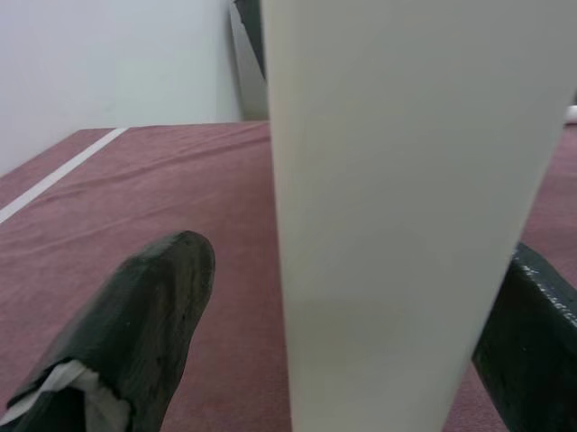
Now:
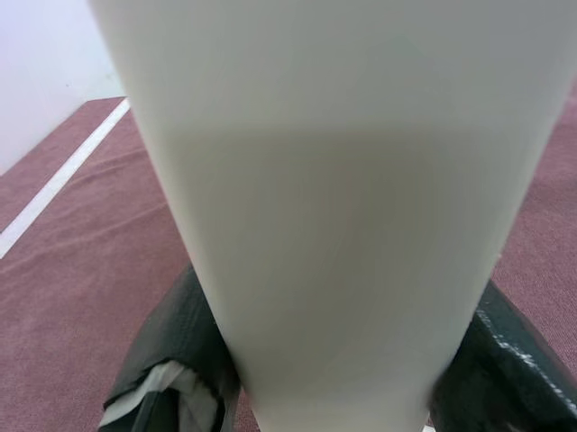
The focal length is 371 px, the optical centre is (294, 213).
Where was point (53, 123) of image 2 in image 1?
[41, 147]
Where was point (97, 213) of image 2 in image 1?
[47, 230]
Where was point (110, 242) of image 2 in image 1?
[47, 256]
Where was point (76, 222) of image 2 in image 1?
[25, 236]
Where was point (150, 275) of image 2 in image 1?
[68, 288]
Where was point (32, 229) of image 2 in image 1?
out of view
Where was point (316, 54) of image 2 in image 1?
out of view
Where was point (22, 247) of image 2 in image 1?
out of view
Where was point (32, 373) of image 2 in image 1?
out of view
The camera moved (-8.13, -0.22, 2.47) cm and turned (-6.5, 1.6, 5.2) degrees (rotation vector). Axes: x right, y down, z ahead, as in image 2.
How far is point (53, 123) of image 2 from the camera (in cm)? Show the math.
In image 1: (41, 147)
Lens distortion: small
Without the rotation = (41, 147) rotated by (6.5, -1.6, -5.2) degrees = (12, 126)
Parallax in x = 12 - 53 = -41 px
Pixels from centre = 12 - 294 = -282 px
Depth = (focal length * move right - pixels from centre * move ahead) / parallax = (371 * (-8.13) - (-282) * 2.47) / (-41) = (-3016.23 - (-696.54)) / (-41) = -2319.69 / (-41) = 56.6 cm
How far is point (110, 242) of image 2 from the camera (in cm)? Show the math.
In image 1: (47, 256)
Lens distortion: small
Without the rotation = (47, 256) rotated by (6.5, -1.6, -5.2) degrees = (37, 237)
Parallax in x = 37 - 110 = -73 px
Pixels from centre = 37 - 294 = -257 px
Depth = (focal length * move right - pixels from centre * move ahead) / parallax = (371 * (-8.13) - (-257) * 2.47) / (-73) = (-3016.23 - (-634.79)) / (-73) = -2381.44 / (-73) = 32.6 cm
